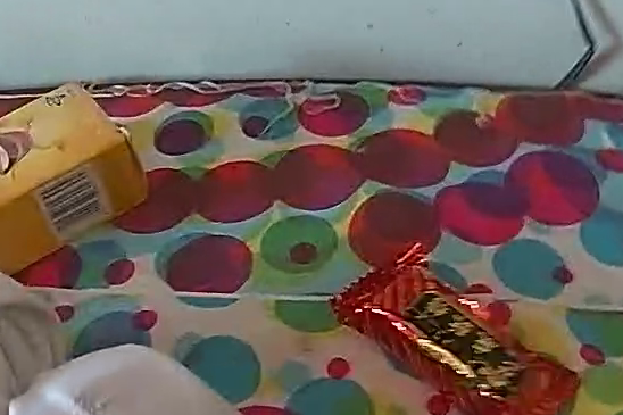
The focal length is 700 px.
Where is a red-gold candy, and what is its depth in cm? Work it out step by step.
Pixel: (439, 334)
Opposite edges: (426, 381), (483, 312)
Size in the image = √((483 − 426)² + (381 − 312)²) = 89 px
Actual size ≈ 2.3 cm
Depth = focal length × actual size ÷ size in the image = 700 × 2.3 ÷ 89 = 18.1 cm
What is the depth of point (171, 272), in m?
0.23
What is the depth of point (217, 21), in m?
0.28
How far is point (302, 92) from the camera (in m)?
0.27
